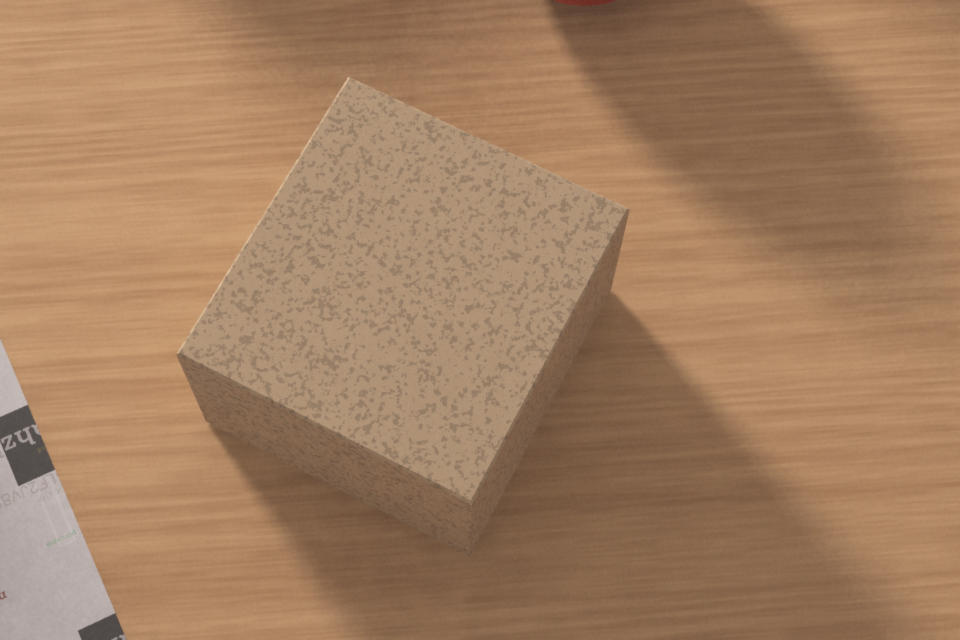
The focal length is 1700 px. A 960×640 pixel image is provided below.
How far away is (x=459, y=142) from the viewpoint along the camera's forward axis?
0.538 meters

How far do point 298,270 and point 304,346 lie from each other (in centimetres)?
2.5

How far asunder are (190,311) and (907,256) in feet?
0.828

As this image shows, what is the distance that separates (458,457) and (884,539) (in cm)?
15.7

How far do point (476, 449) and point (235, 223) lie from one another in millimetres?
150

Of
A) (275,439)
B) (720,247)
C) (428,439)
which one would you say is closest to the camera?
(428,439)

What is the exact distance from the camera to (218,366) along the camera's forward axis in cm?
51.0

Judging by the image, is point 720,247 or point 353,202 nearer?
point 353,202

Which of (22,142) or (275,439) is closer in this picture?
(275,439)

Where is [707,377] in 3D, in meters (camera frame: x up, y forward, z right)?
(-0.020, 0.583, 0.078)

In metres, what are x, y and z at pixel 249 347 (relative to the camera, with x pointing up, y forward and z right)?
(-0.008, 0.512, -0.070)

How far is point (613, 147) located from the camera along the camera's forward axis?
2.015 ft

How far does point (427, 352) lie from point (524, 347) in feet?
0.096

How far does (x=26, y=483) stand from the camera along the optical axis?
56.6 cm

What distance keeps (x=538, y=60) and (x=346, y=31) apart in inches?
2.84

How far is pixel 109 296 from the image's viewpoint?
590 millimetres

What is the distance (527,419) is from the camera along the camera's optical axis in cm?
53.3

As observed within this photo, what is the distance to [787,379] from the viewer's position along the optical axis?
1.913ft

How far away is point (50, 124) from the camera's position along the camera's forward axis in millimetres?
614

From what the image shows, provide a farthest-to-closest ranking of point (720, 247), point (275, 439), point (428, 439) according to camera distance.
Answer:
point (720, 247) > point (275, 439) > point (428, 439)

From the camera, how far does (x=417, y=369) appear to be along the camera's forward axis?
1.675 feet

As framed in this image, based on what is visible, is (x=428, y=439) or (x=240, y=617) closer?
(x=428, y=439)

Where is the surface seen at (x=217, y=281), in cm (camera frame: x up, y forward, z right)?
(1.3, 59.3, -9.2)
